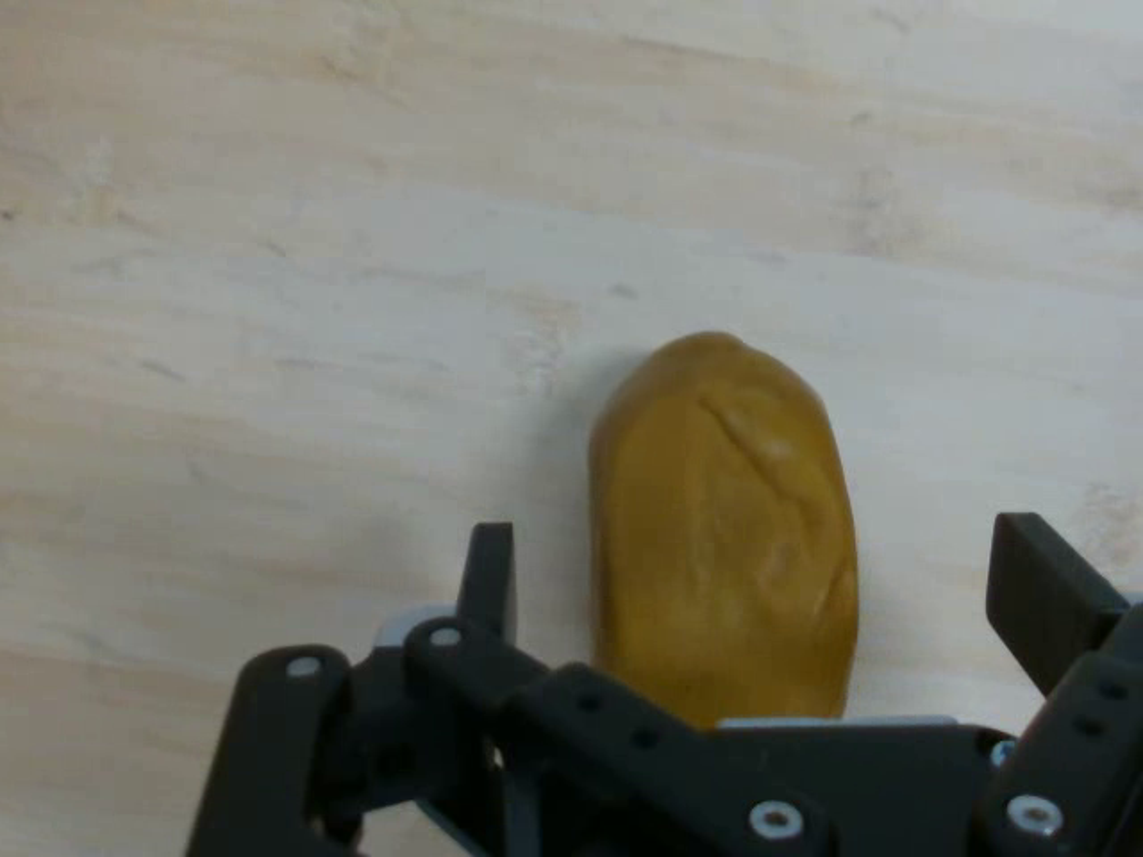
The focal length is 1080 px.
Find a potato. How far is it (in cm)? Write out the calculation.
Pixel: (724, 525)
Endpoints: (592, 534), (853, 525)
Size in pixels = √((853 - 592)² + (534 - 525)²) = 261 px
Actual size ≈ 4.7 cm
Depth = focal length · actual size / size in pixels = 1080 · 4.7 / 261 = 19.4 cm
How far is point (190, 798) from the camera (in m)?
0.21
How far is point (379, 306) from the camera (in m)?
0.24
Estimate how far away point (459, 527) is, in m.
0.23
